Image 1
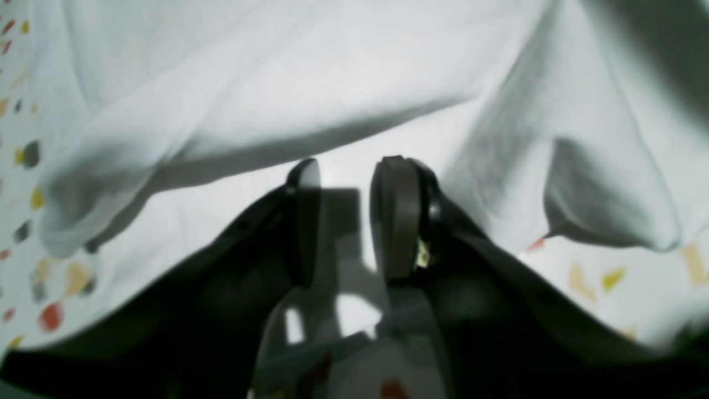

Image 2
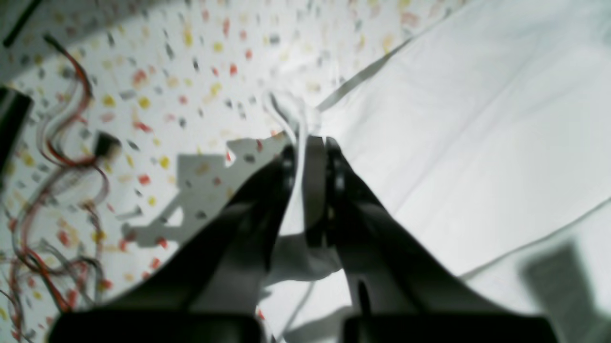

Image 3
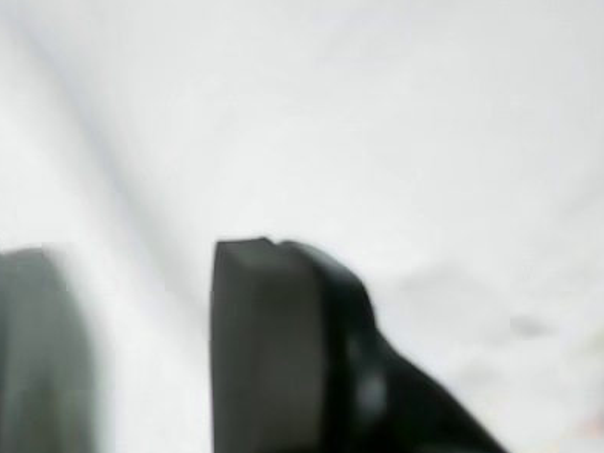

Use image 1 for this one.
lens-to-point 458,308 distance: 7.9 cm
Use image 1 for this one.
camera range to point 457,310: 7.9 cm
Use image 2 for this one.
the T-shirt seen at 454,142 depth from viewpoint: 24.7 cm
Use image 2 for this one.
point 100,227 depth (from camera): 25.1 cm
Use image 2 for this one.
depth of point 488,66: 26.8 cm
